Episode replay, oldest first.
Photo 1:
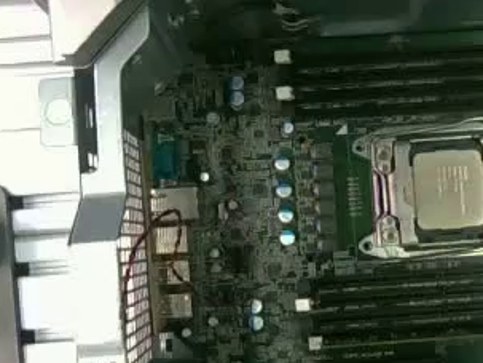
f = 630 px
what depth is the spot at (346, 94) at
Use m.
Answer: It's 0.357 m away.
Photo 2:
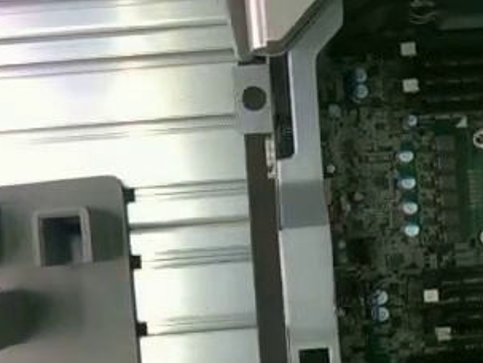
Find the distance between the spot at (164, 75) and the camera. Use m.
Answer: 0.386 m from the camera.
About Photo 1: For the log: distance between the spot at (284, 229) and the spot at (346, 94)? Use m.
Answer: ~0.083 m
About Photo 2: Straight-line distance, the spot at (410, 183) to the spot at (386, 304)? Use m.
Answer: 0.069 m or so.
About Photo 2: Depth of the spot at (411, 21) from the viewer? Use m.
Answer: 0.345 m or so.
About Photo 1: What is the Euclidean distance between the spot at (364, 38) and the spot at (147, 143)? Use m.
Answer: I get 0.136 m.
